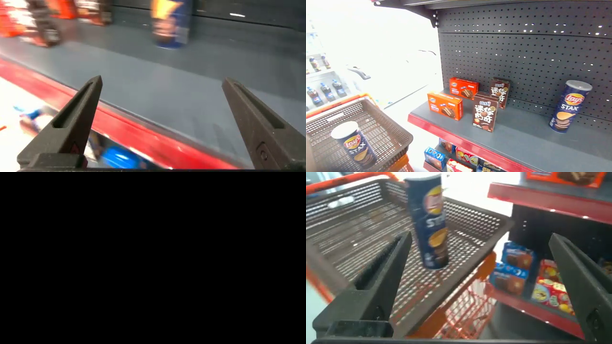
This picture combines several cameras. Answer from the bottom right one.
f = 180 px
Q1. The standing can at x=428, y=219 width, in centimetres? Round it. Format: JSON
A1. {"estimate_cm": 5}

